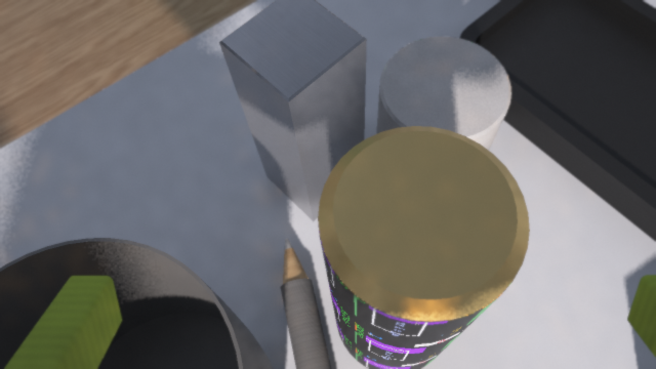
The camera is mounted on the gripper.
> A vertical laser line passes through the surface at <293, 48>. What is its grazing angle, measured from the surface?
90°.
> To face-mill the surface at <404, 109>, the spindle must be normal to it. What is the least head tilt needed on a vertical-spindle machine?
0°.
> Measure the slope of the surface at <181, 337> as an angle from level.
0°.
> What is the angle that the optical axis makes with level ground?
64°.
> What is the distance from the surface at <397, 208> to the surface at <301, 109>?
69mm.
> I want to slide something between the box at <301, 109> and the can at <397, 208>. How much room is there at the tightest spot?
36mm.
